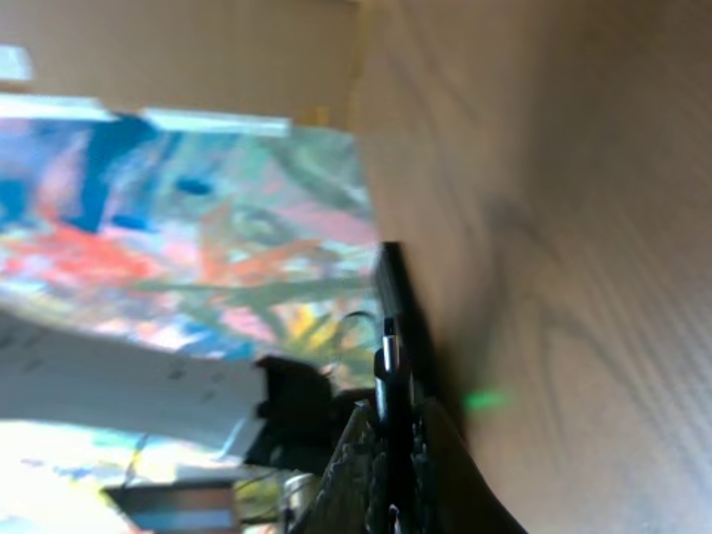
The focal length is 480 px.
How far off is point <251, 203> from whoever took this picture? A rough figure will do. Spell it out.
Ninety-six centimetres.
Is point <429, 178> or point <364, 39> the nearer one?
Point <429, 178>.
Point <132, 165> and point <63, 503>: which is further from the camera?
Point <63, 503>.
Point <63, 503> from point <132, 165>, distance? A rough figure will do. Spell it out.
One hundred sixty-seven centimetres.
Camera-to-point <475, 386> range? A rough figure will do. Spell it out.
Thirty-seven centimetres.
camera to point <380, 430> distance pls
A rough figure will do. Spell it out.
Eight centimetres.
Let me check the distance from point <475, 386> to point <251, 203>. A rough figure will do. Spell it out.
Seventy centimetres.
